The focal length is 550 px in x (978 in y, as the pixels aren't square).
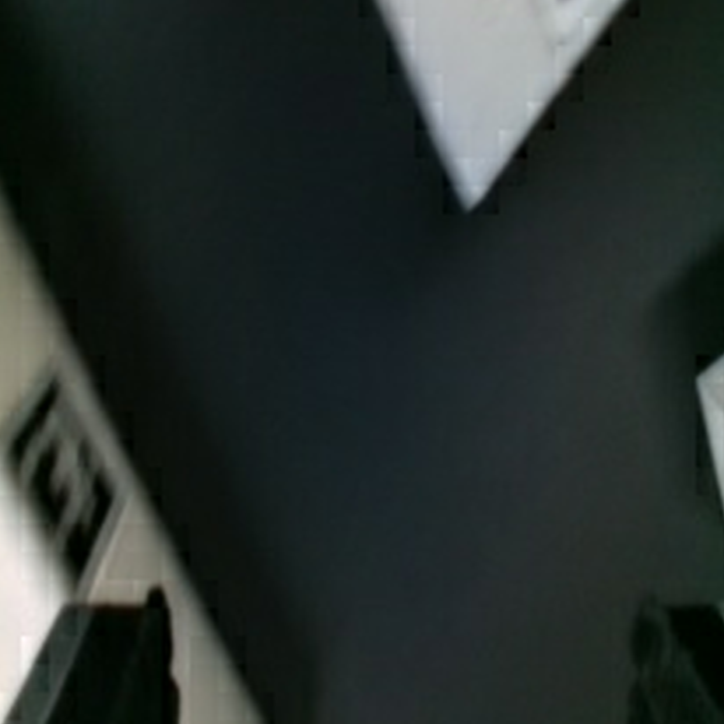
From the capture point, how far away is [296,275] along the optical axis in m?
0.13

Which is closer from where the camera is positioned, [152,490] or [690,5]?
[690,5]

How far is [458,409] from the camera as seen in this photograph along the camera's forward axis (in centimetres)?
13.4

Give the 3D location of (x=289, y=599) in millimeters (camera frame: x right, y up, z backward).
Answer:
(-19, -35, -146)

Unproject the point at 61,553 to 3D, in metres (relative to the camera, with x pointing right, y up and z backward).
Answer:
(-0.071, -0.026, -0.133)

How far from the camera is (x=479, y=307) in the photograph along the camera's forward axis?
0.426ft

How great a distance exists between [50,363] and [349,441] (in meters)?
0.07

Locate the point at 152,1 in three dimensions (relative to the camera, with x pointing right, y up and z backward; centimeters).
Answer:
(-4.4, 4.2, -11.6)

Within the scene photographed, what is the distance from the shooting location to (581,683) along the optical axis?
0.15 meters

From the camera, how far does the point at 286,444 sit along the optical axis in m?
0.14

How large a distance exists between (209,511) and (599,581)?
0.10 metres

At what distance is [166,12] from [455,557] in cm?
9.8

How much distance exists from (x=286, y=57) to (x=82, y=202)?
0.162 ft

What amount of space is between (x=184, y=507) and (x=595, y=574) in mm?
106

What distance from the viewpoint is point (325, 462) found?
13.8 cm

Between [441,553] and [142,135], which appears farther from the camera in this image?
[441,553]

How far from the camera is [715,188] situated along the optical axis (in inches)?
4.96

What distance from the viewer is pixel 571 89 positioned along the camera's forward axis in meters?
0.12

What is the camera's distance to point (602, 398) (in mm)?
135

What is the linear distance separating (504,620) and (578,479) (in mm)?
28
